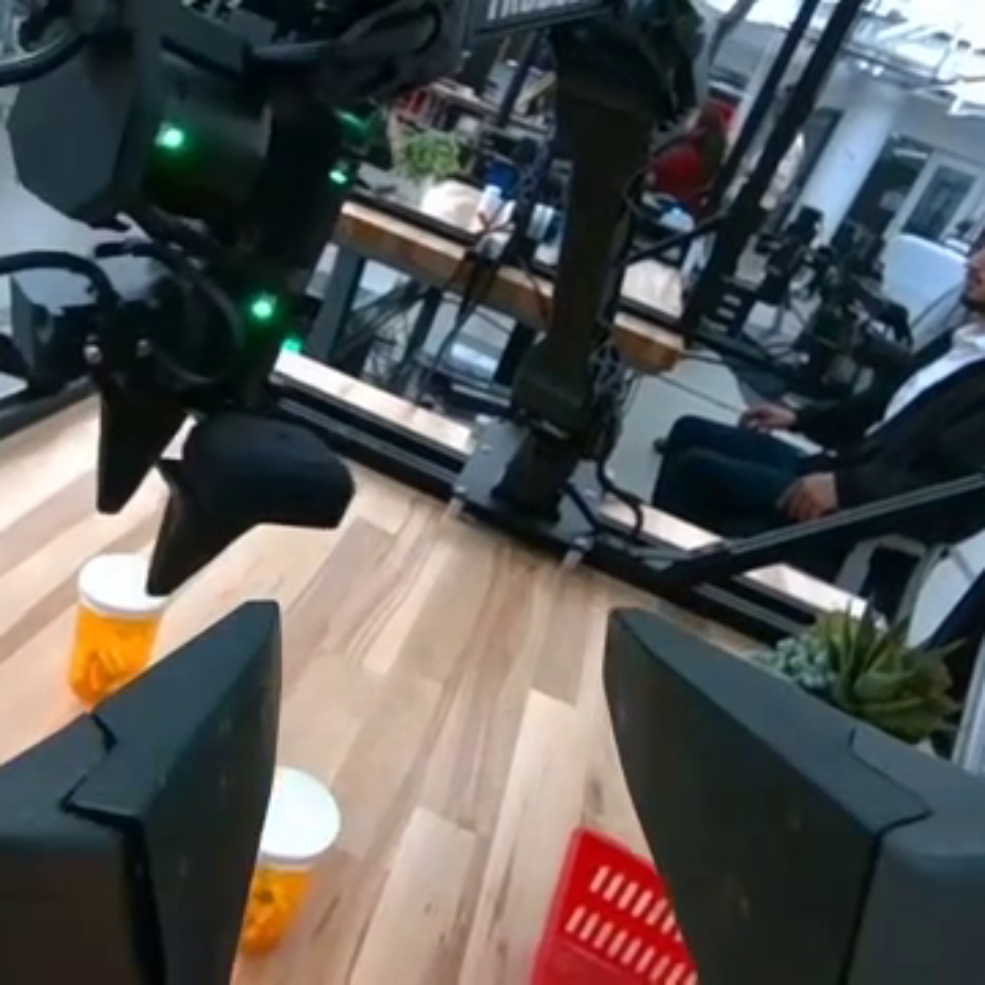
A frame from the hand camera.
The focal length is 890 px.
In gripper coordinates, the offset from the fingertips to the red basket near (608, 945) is 9.2cm right, 26.2cm down and 20.2cm forward.
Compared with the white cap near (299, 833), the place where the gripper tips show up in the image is higher.
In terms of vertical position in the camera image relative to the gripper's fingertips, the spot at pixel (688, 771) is further down.
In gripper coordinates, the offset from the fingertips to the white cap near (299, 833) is 4.0cm left, 18.2cm down and 18.0cm forward.
